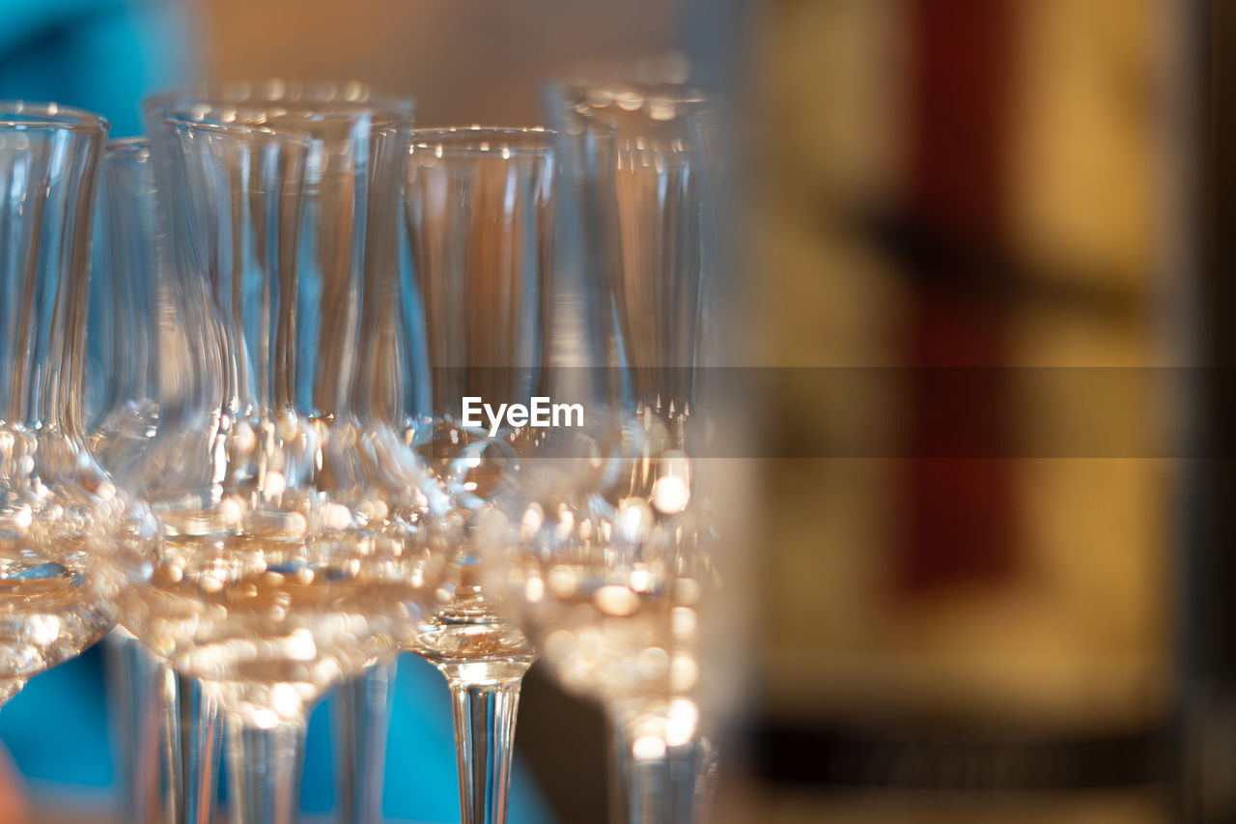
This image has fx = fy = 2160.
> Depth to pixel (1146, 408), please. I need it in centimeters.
Pixel (1146, 408) sits about 30.6 cm away.
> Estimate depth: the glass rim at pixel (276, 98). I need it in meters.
Its depth is about 0.360 m.
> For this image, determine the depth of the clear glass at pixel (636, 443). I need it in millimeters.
I'd say 365 mm.
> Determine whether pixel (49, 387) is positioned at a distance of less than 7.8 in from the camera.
no
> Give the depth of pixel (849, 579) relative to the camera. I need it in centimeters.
Approximately 30.1 cm.
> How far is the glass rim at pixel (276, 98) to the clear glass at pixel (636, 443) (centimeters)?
8.3 cm
